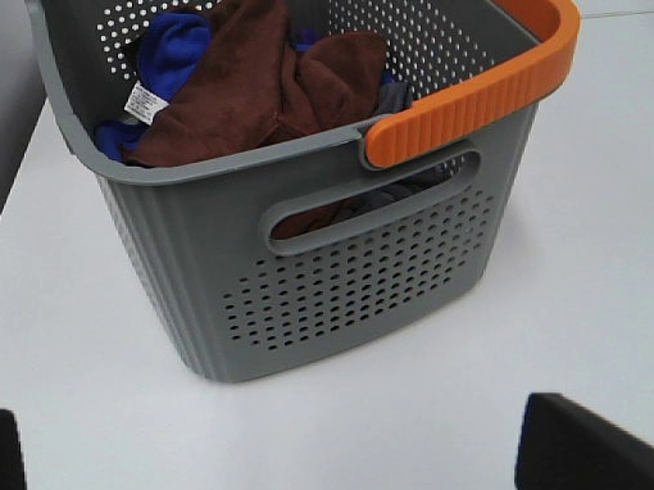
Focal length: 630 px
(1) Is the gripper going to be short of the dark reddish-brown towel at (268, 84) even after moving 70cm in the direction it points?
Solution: no
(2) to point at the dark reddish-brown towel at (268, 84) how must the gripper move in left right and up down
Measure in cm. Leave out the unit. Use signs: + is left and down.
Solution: (-0.8, -4.0)
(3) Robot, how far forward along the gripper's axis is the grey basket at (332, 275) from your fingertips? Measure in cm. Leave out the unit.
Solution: 23.4
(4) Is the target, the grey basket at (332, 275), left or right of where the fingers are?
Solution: right
